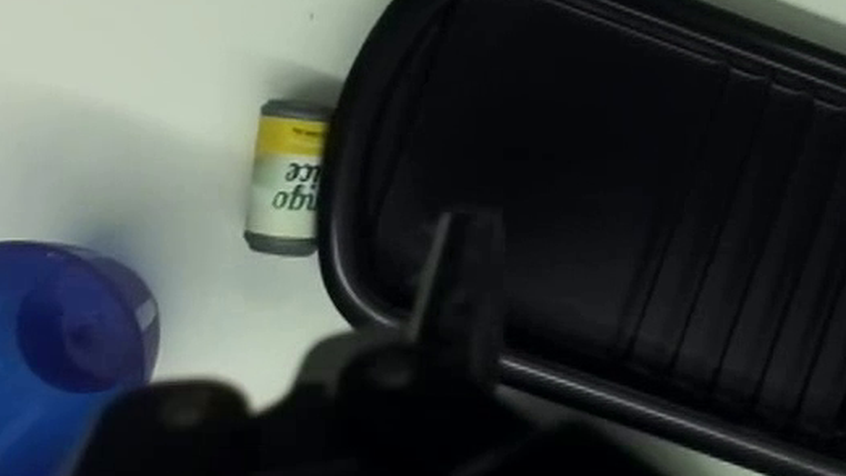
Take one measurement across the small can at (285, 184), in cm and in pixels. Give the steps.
Real size: about 5.7 cm
Edges: (277, 255), (295, 99)
Apparent size = sqrt((295 - 277)^2 + (255 - 99)^2) = 157 px
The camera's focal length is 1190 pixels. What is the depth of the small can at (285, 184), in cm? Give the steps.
Distance = focal length * real size / apparent size = 1190 * 5.7 / 157 = 43.2 cm
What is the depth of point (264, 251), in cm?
43.4
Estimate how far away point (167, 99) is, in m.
0.449
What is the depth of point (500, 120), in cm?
45.7
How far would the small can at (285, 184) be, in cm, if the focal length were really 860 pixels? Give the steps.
Distance = focal length * real size / apparent size = 860 * 5.7 / 157 = 31.2 cm
